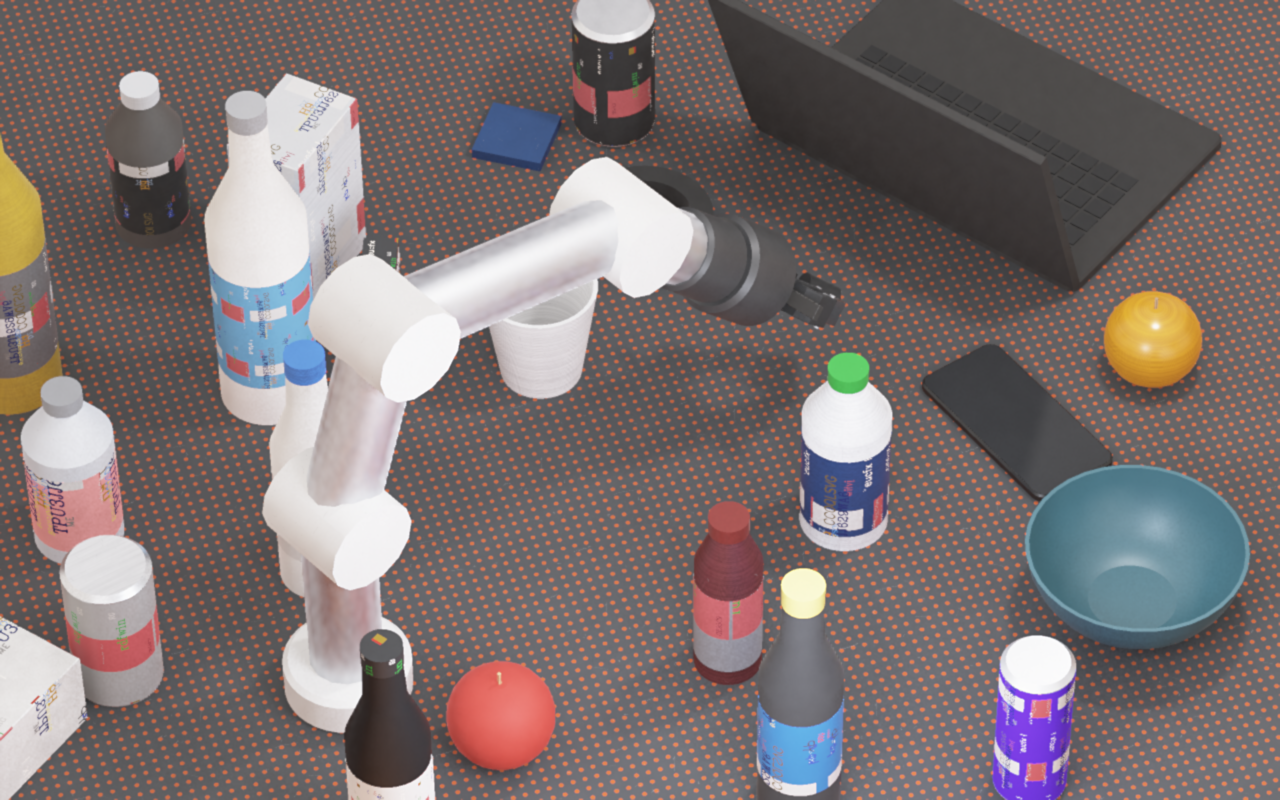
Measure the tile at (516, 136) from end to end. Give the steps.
Physical span ≈ 6.0 cm
Opposite edges: (481, 129), (552, 144)
Span in the image = √((552 - 481)² + (144 - 129)²) = 73 px
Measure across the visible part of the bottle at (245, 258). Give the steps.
Physical span ≈ 7.6 cm
Opposite edges: (208, 261), (309, 253)
Span in the image = √((309 - 208)² + (261 - 253)²) = 101 px
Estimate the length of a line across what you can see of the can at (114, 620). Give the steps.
Physical span ≈ 6.5 cm
Opposite edges: (67, 626), (157, 615)
Span in the image = √((157 - 67)² + (626 - 615)²) = 91 px
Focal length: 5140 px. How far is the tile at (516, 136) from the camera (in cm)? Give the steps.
Depth = focal length · physical span / span in the image = 5140 · 6.0 / 73 = 422.5 cm
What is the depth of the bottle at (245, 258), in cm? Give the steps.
Depth = focal length · physical span / span in the image = 5140 · 7.6 / 101 = 386.8 cm
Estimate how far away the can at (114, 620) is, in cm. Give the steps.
Depth = focal length · physical span / span in the image = 5140 · 6.5 / 91 = 367.1 cm
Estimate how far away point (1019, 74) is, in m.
4.195
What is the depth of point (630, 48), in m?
4.078
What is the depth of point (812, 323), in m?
3.850
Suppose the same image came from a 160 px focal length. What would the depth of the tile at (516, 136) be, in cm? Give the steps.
Depth = focal length · physical span / span in the image = 160 · 6.0 / 73 = 13.2 cm
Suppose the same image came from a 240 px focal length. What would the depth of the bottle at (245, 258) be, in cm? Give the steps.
Depth = focal length · physical span / span in the image = 240 · 7.6 / 101 = 18.1 cm
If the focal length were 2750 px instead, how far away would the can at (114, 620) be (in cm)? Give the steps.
Depth = focal length · physical span / span in the image = 2750 · 6.5 / 91 = 196.4 cm
